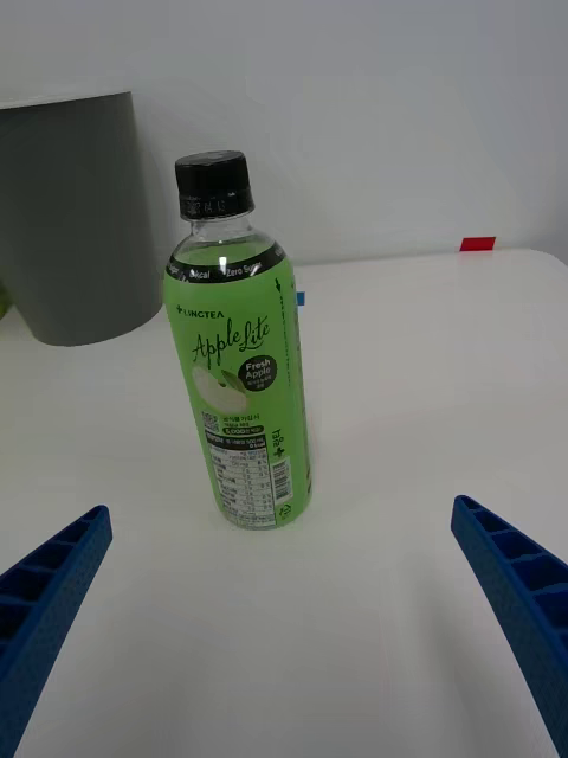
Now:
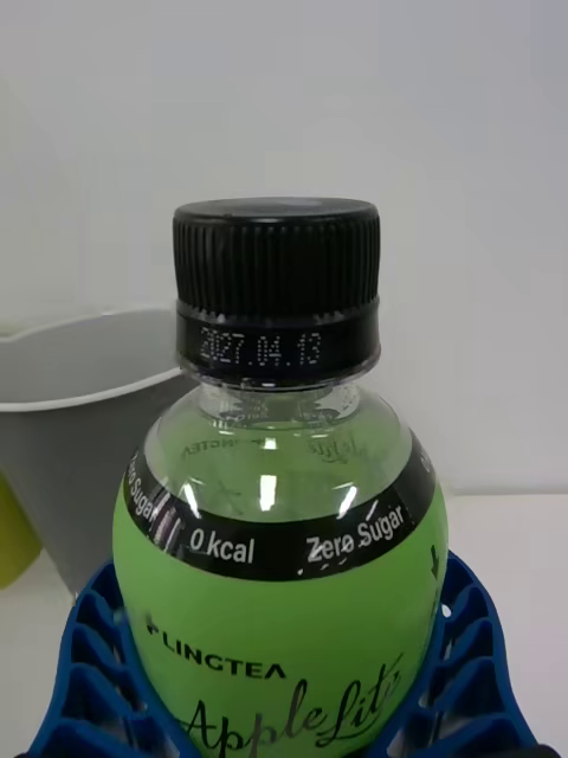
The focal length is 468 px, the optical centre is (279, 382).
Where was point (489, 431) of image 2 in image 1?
[363, 201]
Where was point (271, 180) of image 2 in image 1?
out of view
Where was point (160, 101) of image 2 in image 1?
out of view
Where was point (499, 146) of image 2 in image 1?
out of view
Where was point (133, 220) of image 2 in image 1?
out of view
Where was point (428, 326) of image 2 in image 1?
[306, 101]
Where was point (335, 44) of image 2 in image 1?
out of view
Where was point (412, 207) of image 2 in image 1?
out of view
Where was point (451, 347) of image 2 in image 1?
[326, 121]
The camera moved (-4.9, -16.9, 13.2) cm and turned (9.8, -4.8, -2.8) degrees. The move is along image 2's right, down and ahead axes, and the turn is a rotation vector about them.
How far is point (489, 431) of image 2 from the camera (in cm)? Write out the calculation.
Same point in image 1: (363, 201)
Lens distortion: small
Corrected for the turn = (363, 201) rotated by (-9.8, 4.8, 2.8) degrees = (406, 291)
Parallax in y = 291 - 431 = -140 px
Pixels from centre = 291 - 382 = -91 px
Depth = (focal length * move down - pixels from centre * move ahead) / parallax = (468 * (-16.9) - (-91) * 13.2) / (-140) = (-7909.2 - (-1201.2)) / (-140) = -6708 / (-140) = 47.9 cm
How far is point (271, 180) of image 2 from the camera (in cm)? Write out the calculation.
Same point in image 1: out of view, so can't triangulate
Depth: about 39.0 cm
